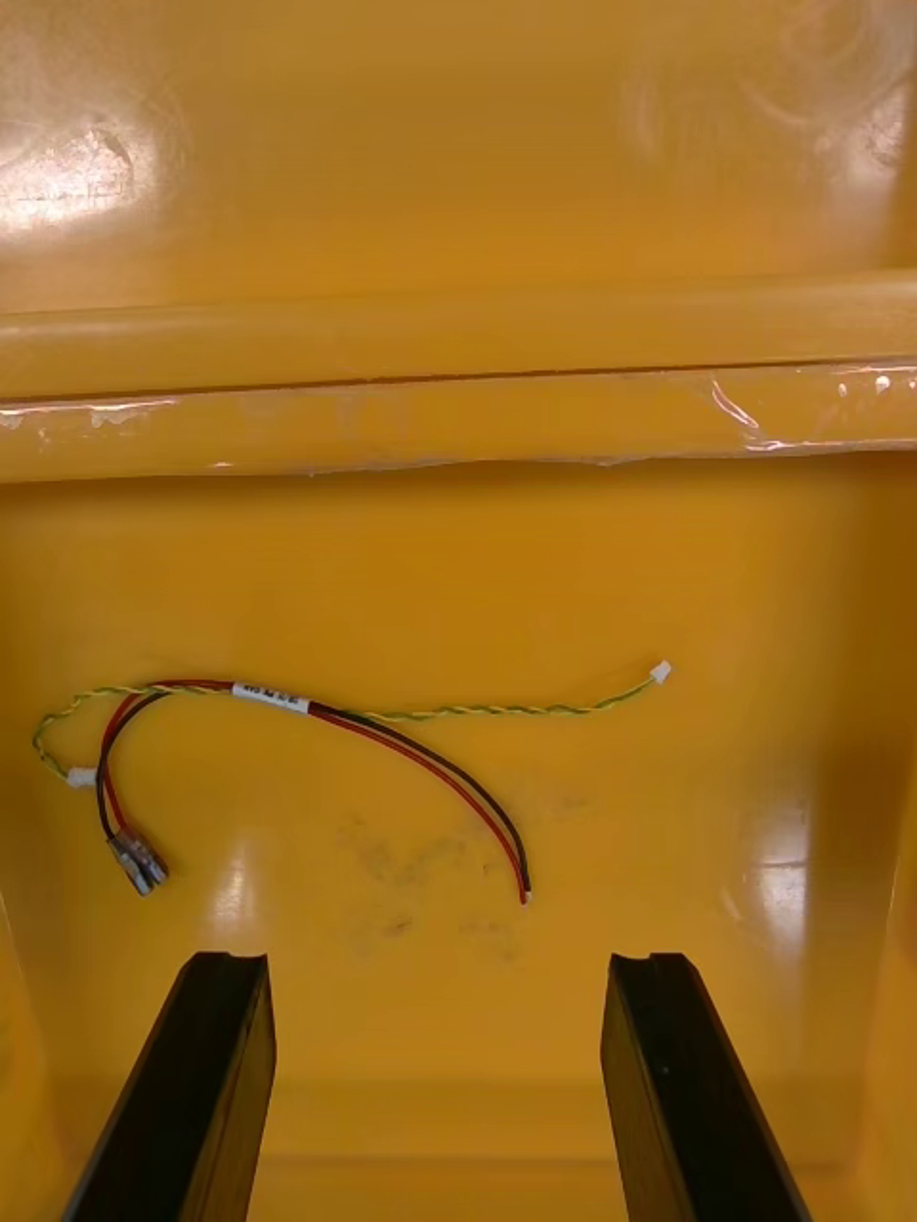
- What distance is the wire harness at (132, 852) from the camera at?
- 9.7 in
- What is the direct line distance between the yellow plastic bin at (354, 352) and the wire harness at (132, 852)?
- 7.4 in
